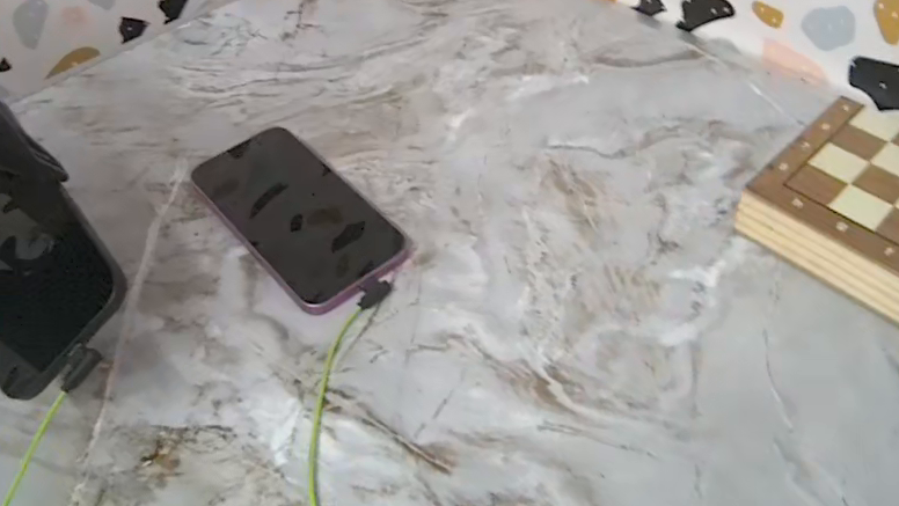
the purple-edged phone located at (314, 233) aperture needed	2.7 inches.
